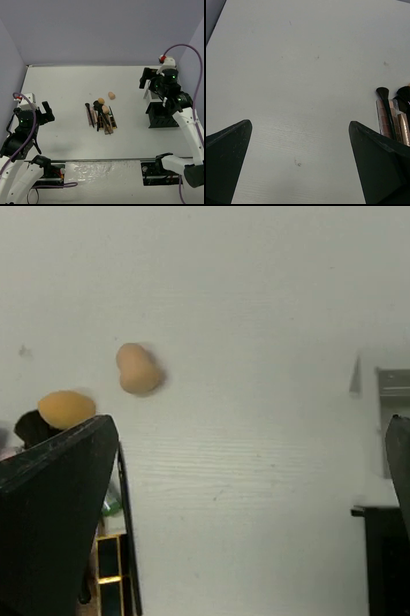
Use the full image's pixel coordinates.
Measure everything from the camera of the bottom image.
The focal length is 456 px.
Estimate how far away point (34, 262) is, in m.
0.543
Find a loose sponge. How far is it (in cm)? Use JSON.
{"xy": [137, 368], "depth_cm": 44.7}
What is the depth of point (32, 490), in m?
0.095
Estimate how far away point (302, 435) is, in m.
0.436
